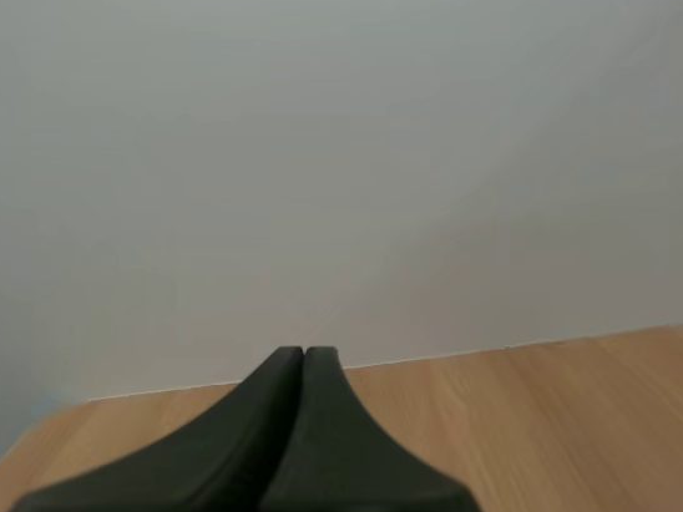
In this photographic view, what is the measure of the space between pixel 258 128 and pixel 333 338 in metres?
0.228

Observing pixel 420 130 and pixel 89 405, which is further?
pixel 89 405

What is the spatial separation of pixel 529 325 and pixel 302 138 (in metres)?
0.308

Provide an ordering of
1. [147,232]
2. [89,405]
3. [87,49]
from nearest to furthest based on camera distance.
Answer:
[87,49] < [147,232] < [89,405]

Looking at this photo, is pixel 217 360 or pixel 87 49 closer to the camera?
pixel 87 49

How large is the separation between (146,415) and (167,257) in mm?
166

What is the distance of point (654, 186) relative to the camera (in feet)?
1.529

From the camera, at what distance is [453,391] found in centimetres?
46.4

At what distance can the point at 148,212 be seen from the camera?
1.546ft

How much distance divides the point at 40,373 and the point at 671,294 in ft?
2.252

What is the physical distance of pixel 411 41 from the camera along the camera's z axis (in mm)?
417

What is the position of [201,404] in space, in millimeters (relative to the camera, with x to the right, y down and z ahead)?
(-145, 153, 509)

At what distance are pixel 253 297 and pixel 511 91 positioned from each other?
32.0 cm

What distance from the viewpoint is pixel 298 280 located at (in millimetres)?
498

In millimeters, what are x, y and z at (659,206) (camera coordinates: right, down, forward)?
(321, -50, 473)

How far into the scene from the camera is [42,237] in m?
0.481

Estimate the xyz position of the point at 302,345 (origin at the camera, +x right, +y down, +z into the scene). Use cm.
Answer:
(-4.2, 9.6, 52.3)

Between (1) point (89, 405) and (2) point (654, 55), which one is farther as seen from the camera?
(1) point (89, 405)

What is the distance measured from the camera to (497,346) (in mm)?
523

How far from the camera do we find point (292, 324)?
515mm

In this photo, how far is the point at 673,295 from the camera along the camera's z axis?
0.503m

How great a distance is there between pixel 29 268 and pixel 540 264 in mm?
517

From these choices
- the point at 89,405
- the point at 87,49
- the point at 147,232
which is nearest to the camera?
the point at 87,49
